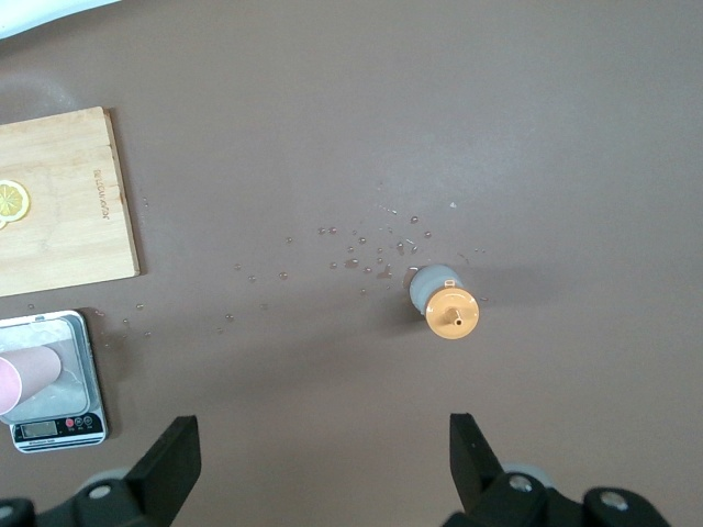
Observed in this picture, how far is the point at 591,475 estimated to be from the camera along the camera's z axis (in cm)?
59.5

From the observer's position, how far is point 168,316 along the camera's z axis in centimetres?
62.0

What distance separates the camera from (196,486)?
2.103 feet

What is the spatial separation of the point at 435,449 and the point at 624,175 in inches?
17.91

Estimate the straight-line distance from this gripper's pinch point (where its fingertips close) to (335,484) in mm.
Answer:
532

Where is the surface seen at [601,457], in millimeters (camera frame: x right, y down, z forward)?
(348, 270, 591)

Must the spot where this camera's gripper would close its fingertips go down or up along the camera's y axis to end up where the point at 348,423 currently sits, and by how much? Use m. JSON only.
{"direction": "down", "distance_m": 0.169}

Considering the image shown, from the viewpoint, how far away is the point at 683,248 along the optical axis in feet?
1.827

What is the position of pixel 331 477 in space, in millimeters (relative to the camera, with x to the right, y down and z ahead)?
(-34, 313, 624)

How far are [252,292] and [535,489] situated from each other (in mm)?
541

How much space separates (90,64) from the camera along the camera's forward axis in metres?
0.592

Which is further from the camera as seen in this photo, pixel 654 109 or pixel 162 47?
pixel 162 47

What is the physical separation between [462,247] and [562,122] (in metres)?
0.208

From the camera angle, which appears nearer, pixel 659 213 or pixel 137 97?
pixel 659 213

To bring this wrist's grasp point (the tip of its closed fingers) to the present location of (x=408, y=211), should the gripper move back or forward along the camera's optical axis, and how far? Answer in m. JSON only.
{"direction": "forward", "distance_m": 0.417}

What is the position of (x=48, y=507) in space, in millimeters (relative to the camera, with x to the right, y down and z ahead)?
(-479, 381, 662)

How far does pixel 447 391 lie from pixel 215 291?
0.360 meters

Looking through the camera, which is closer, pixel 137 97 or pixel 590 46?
pixel 590 46

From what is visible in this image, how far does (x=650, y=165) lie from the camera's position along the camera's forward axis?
1.805 ft

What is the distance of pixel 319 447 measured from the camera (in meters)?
0.621

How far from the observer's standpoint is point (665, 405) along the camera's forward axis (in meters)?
0.578

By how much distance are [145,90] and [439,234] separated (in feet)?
1.499

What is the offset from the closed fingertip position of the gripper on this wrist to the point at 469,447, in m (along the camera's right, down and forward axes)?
(0.045, -0.006, -0.039)

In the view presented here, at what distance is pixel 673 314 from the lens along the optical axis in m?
0.566

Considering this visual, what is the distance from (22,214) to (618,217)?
828 millimetres
